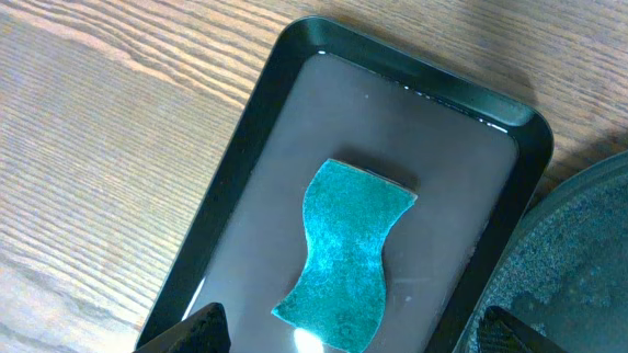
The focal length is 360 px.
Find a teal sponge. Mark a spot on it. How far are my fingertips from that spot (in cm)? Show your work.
Where the fingertips would meet: pixel (350, 324), depth: about 9.5 cm
Teal sponge: pixel (345, 258), depth: about 23.6 cm
Ahead = object depth - fingertip depth = 23.6 - 9.5 = 14.1 cm
Right of the fingertips: about -0.4 cm
Down from the fingertips: about 0.6 cm
Total distance = sqrt(ahead^2 + right^2 + down^2) = sqrt(14.1^2 + (-0.4)^2 + 0.6^2) = 14.1 cm
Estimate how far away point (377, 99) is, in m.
0.265
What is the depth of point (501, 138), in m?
0.255
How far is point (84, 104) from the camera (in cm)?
29.2
